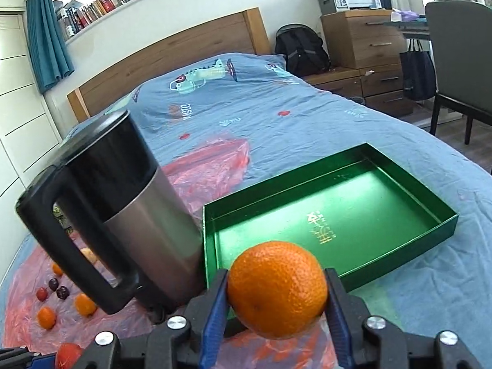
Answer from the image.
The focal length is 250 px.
Is the smoother orange at (277,282) narrow enough to fit between gripper fingers opened all the way to 0.055 m? True or false?
true
The green tray at (349,207) is staying where it is; to get the smoother orange at (277,282) there, must it go farther from the camera or closer to it?
farther
vertically in the picture, does the smoother orange at (277,282) go down or up to reach the green tray at (349,207)?
up
Does the green tray at (349,207) need to be pushed right or left to be horizontally centred in the photo?
left
